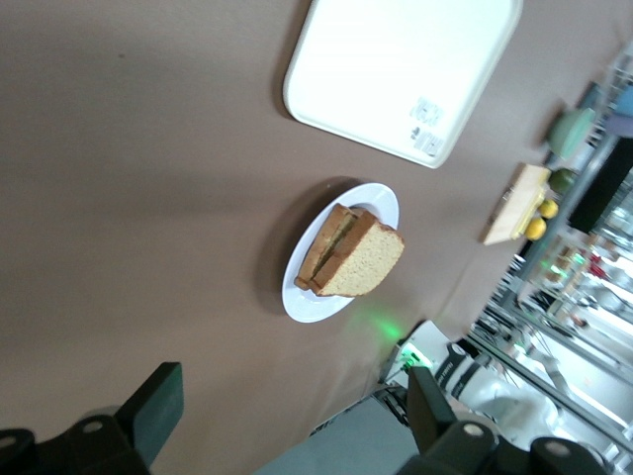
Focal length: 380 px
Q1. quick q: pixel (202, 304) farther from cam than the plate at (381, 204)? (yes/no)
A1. No.

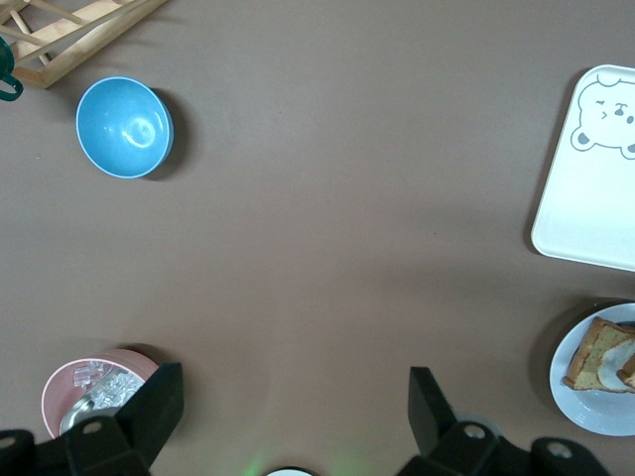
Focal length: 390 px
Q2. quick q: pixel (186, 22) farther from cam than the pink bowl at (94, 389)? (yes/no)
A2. No.

